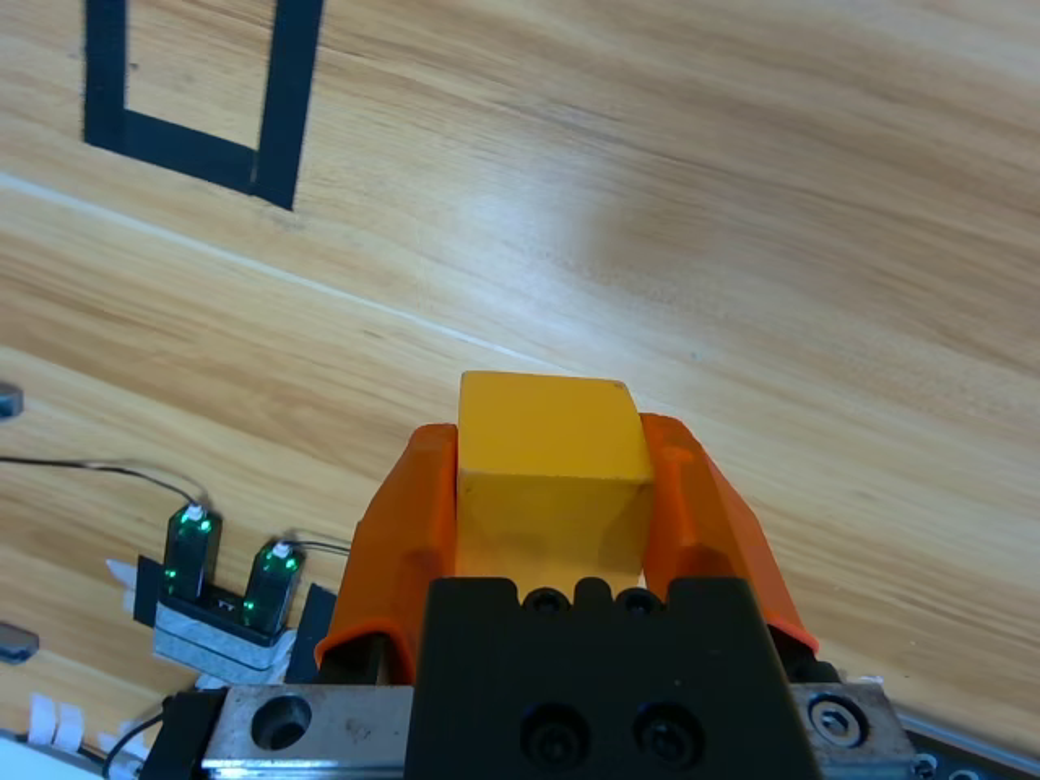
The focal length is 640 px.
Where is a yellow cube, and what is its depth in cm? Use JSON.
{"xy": [554, 459], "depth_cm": 12.6}
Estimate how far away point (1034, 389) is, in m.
0.255
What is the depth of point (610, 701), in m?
0.067
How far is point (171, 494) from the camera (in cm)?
35.5
